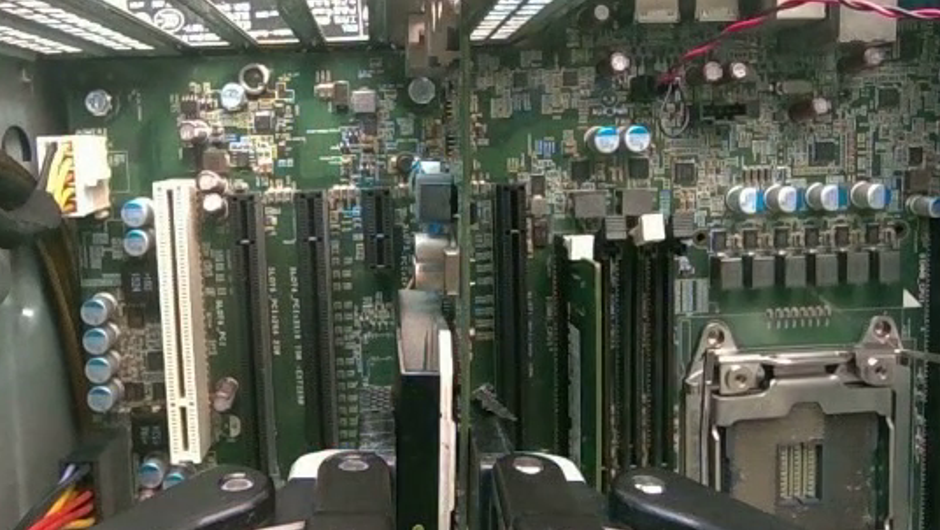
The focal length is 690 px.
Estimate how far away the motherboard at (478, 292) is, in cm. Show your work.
Real size ≈ 27.3 cm
Edge pixels: (83, 313), (932, 269)
Size in the image = √((932 - 83)² + (313 - 269)²) = 850 px
Depth = focal length × real size / size in the image = 690 × 27.3 / 850 = 22.2 cm
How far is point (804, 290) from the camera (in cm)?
22.3
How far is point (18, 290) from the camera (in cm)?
19.6
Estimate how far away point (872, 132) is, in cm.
22.0
